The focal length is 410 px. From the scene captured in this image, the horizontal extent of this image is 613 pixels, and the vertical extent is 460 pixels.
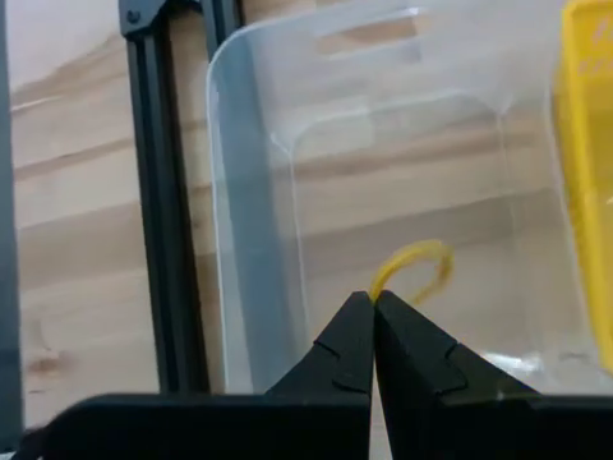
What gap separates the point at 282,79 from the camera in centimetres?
25.3

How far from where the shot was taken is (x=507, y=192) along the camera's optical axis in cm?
20.9

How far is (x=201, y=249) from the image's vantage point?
25.8 cm

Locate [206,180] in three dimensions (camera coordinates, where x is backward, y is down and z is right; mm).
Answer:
(-263, -31, -62)

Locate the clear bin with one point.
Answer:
[258, 192]

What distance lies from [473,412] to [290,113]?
22.5cm

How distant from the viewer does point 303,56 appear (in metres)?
0.251

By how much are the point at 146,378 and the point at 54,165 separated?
159 mm

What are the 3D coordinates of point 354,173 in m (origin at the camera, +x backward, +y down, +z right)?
(-0.235, -0.032, 0.028)

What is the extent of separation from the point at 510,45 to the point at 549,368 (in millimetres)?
171

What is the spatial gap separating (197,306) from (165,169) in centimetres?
8.4

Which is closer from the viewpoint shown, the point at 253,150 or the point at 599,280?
the point at 599,280

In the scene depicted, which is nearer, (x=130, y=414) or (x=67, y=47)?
(x=130, y=414)

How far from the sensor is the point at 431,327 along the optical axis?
0.080 m

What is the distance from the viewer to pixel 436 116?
225 mm

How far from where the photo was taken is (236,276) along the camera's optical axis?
24.8cm

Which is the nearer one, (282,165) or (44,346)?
(282,165)

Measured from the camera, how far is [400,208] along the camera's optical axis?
22.5 cm

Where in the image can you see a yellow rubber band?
[413, 268]
